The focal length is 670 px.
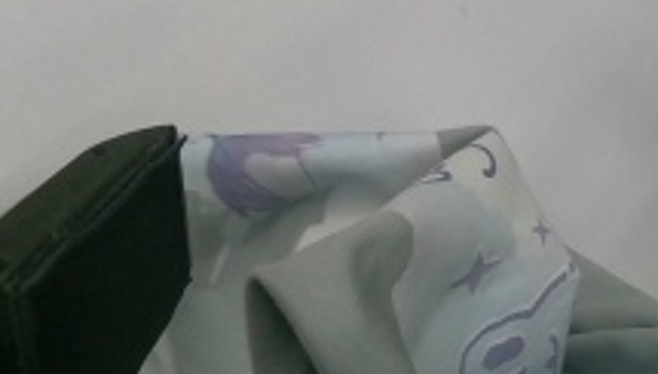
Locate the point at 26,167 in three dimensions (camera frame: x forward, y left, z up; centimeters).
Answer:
(29.1, 12.4, 0.9)

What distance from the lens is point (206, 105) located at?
11.94 inches

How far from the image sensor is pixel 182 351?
254 mm

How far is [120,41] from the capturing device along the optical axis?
315mm

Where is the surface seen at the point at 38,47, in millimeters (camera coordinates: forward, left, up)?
(313, 131, 64)

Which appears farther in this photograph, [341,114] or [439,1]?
[439,1]

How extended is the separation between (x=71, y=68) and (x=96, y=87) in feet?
0.050

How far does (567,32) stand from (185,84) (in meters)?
0.190

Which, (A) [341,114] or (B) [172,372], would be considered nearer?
(B) [172,372]

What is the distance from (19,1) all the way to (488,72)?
224mm

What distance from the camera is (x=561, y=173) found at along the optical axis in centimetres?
29.4

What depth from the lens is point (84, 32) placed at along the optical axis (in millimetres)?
316

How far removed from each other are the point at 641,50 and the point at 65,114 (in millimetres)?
276

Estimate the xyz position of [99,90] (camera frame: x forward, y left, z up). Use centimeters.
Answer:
(30.5, 10.1, 4.3)

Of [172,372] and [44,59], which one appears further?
[44,59]

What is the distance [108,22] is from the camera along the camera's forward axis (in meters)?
0.319

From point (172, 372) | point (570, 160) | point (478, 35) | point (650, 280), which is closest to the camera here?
point (172, 372)

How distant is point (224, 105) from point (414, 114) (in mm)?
86

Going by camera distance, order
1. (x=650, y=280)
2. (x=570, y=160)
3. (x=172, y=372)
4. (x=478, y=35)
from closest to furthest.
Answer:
(x=172, y=372) < (x=650, y=280) < (x=570, y=160) < (x=478, y=35)

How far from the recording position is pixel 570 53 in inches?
12.58

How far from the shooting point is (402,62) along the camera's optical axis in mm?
315

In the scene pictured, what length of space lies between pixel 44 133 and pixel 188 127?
59mm

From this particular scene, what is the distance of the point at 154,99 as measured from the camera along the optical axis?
30.4cm
